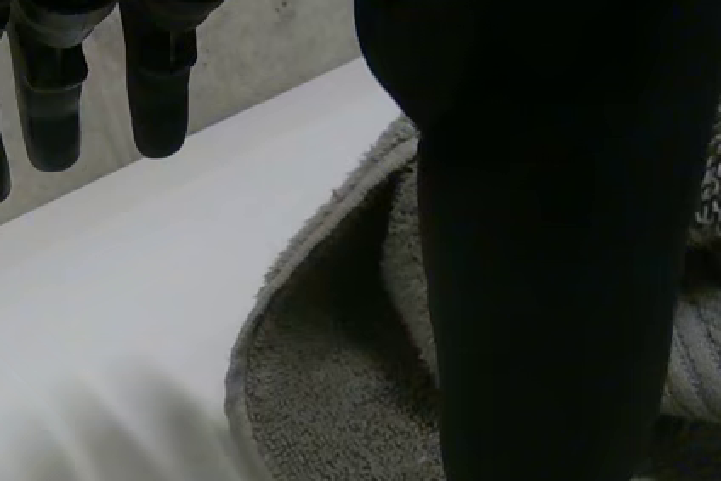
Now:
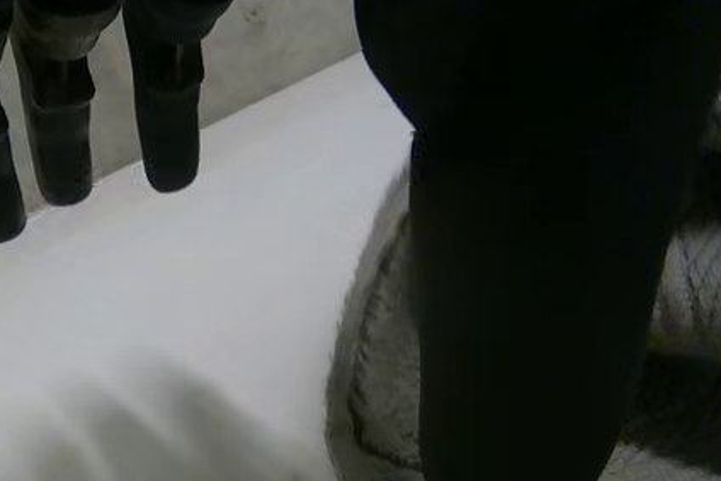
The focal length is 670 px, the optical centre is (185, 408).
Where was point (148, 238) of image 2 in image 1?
[176, 227]
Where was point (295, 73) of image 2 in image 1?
[322, 64]
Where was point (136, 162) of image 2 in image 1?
hidden
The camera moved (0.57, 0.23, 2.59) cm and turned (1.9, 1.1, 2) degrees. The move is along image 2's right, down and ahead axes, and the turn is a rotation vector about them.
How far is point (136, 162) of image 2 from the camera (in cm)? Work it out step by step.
Match in image 1: hidden, so can't triangulate
Estimated depth ≈ 64.1 cm
